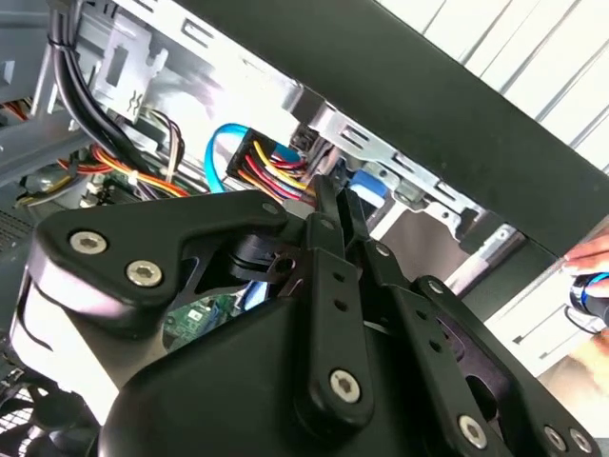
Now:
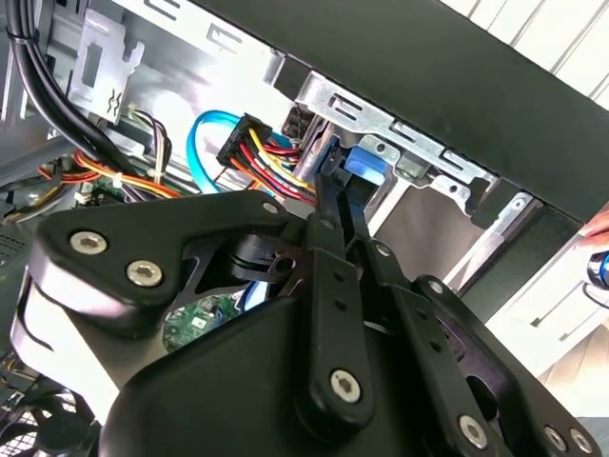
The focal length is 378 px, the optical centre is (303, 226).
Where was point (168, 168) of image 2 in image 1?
[180, 167]
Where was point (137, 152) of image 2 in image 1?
[150, 149]
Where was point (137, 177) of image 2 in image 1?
[150, 175]
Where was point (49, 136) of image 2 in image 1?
[69, 129]
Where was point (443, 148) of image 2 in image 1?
[438, 179]
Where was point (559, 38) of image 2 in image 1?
[559, 74]
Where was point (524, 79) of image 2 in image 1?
[515, 126]
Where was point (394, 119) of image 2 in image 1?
[396, 151]
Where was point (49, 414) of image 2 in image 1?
[45, 392]
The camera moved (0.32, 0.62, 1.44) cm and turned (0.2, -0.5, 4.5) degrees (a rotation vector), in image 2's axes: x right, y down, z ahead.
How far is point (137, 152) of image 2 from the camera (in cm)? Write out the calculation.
Match in image 1: (150, 149)
Lens distortion: small
Without the rotation = (150, 149) rotated by (-0.2, 0.5, -4.5) degrees = (148, 163)
Parallax in x = 148 - 137 = 11 px
Pixels from centre = 148 - 303 = -155 px
Depth = (focal length · move right - pixels from centre · move ahead) / parallax = (378 · 0.32 - (-155) · 1.44) / 11 = (120.96 - (-223.2)) / 11 = 344.16 / 11 = 31.3 cm
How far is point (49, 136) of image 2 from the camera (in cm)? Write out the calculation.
Match in image 1: (69, 129)
Lens distortion: small
Without the rotation = (69, 129) rotated by (-0.2, 0.5, -4.5) degrees = (67, 149)
Parallax in x = 67 - 49 = 18 px
Pixels from centre = 67 - 303 = -236 px
Depth = (focal length · move right - pixels from centre · move ahead) / parallax = (378 · 0.32 - (-236) · 1.44) / 18 = (120.96 - (-339.84)) / 18 = 460.8 / 18 = 25.6 cm
